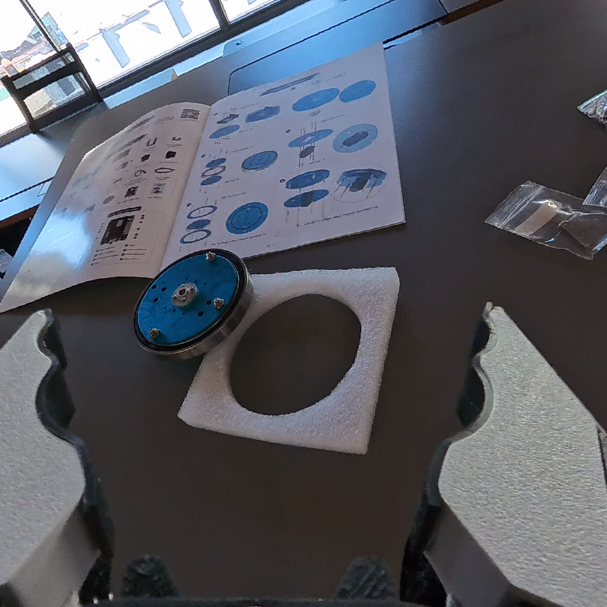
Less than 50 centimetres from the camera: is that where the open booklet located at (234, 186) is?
Yes.
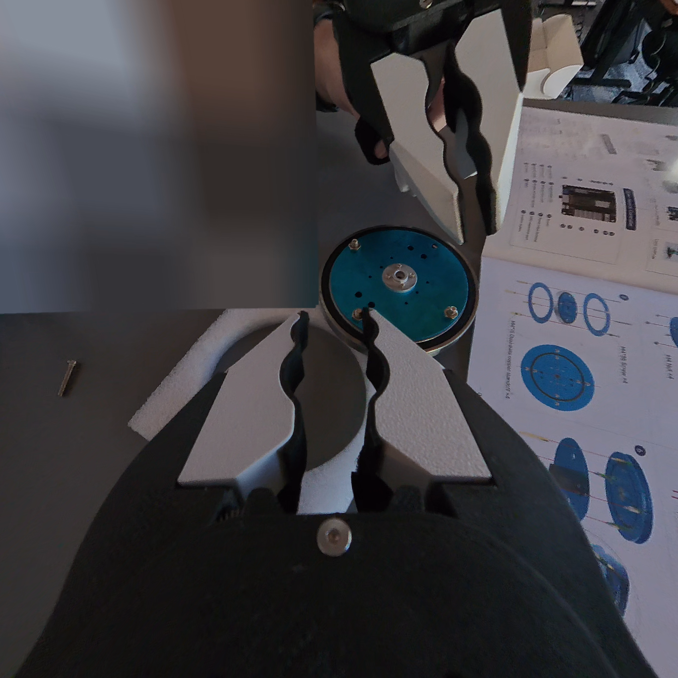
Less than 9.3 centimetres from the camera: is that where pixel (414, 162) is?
No.
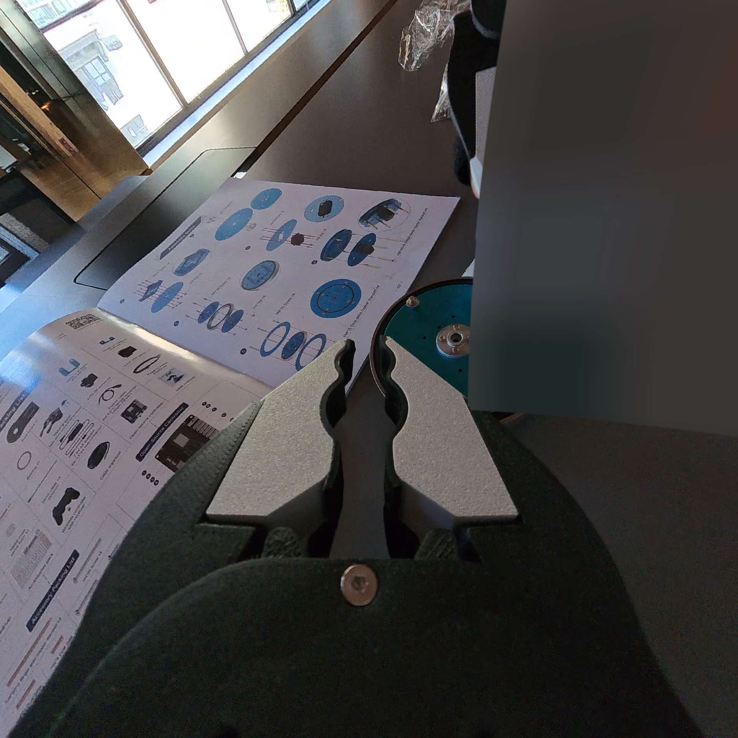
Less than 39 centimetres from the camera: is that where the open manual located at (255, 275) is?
Yes.
